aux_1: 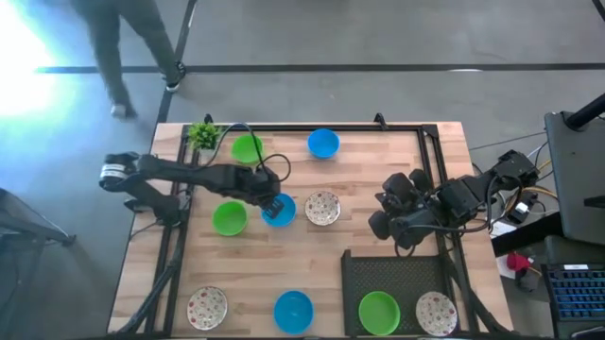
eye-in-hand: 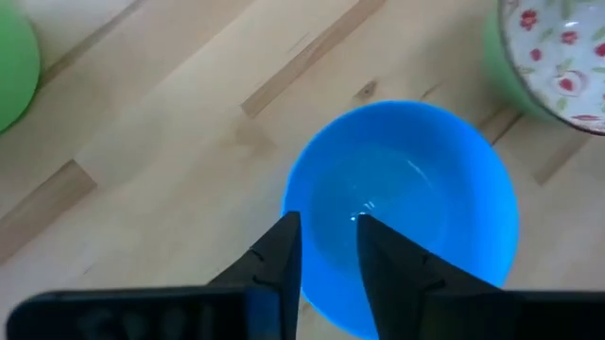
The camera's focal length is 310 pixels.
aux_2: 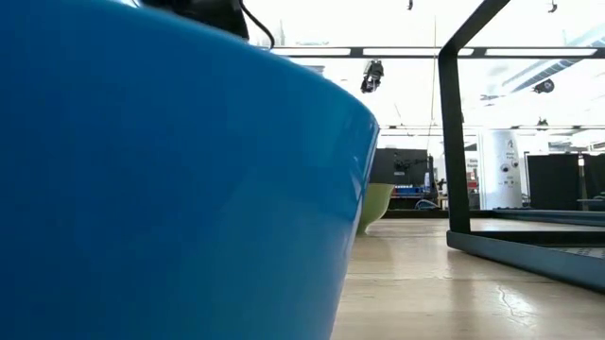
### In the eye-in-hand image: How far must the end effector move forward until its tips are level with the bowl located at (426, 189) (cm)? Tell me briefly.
Looks like 8.2 centimetres.

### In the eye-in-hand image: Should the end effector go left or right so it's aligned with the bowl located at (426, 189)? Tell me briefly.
Right, I think.

